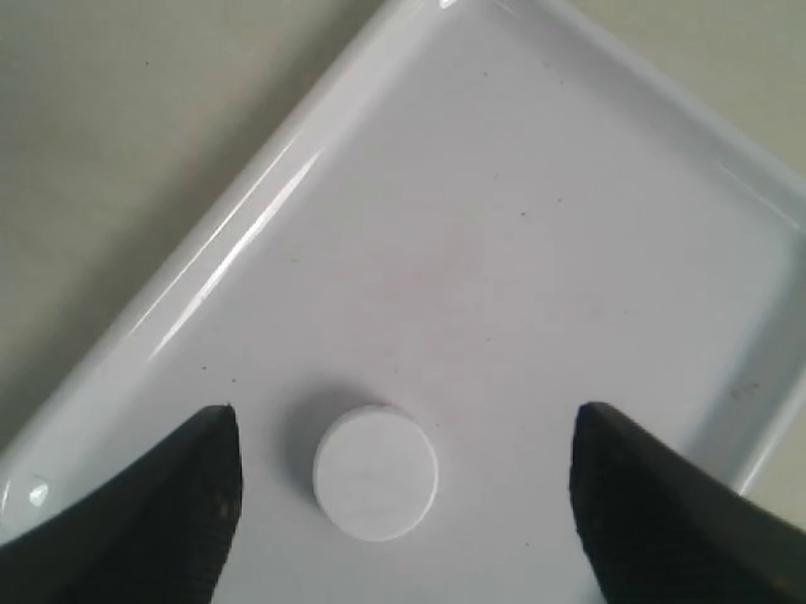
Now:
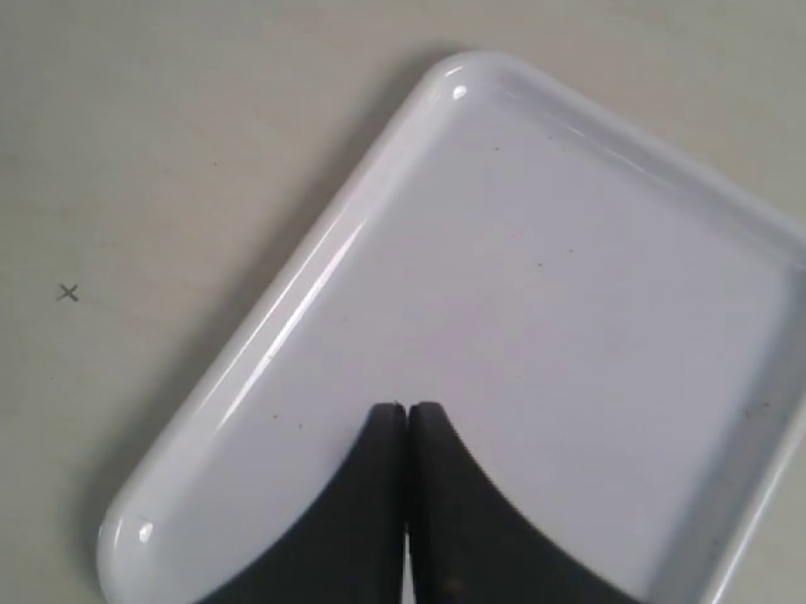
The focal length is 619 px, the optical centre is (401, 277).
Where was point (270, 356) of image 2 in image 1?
[202, 297]
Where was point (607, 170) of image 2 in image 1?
[608, 109]
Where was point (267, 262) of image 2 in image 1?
[204, 185]
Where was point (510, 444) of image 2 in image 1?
[474, 413]
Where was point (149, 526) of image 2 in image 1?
[43, 488]
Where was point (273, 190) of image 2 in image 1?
[216, 99]
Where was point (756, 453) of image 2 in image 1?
[741, 437]
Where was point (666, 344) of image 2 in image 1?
[655, 311]
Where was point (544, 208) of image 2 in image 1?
[534, 147]
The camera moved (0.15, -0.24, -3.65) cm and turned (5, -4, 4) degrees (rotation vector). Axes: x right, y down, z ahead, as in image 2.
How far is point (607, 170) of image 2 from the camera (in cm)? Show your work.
Same point in image 1: (608, 109)
Lens distortion: small
Without the rotation = (608, 109) rotated by (-5, 4, -4) degrees = (642, 147)
Shift in x = 642 - 607 = 35 px
Pixels from centre = 642 - 401 = 241 px
Depth = (focal length × move right - pixels from centre × move ahead) / shift = (619 × 0.15 - 241 × (-3.65)) / 35 = (92.85 - (-879.65)) / 35 = 972.5 / 35 = 27.8 cm
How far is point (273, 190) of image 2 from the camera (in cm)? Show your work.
Same point in image 1: (216, 99)
Lens distortion: small
Without the rotation = (216, 99) rotated by (-5, 4, -4) degrees = (256, 170)
Shift in y = 170 - 190 = -20 px
Pixels from centre = 170 - 277 = -107 px
Depth = (focal length × move down - pixels from centre × move ahead) / shift = (619 × (-0.24) - (-107) × (-3.65)) / (-20) = (-148.56 - 390.55) / (-20) = -539.11 / (-20) = 27.0 cm
